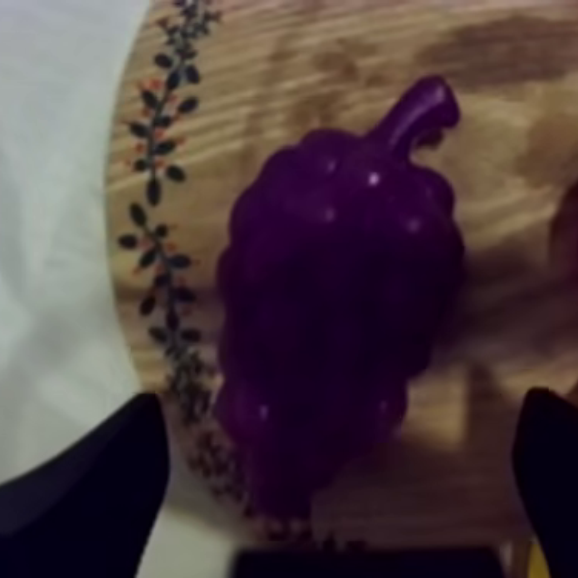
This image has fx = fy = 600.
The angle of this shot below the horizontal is 73 degrees.
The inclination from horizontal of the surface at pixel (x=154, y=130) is 5 degrees.
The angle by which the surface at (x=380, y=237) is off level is 10 degrees.
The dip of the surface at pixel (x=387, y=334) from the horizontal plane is 27 degrees.
